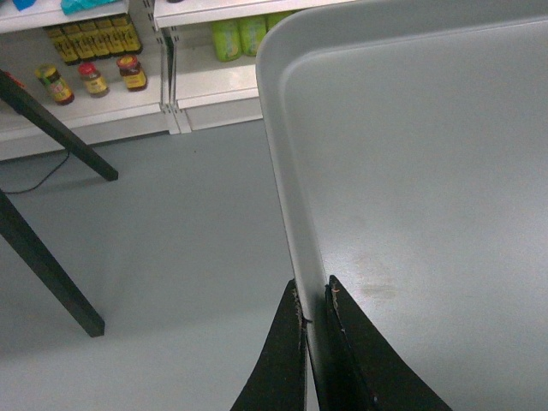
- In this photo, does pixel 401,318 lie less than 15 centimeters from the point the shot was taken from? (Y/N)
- Y
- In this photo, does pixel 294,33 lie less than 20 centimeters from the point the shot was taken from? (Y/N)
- Y
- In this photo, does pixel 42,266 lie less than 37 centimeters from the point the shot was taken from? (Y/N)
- N
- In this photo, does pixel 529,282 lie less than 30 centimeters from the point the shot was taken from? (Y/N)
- Y
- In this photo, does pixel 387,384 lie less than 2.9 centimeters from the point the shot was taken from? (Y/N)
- N
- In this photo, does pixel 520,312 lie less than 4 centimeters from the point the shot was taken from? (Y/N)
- N
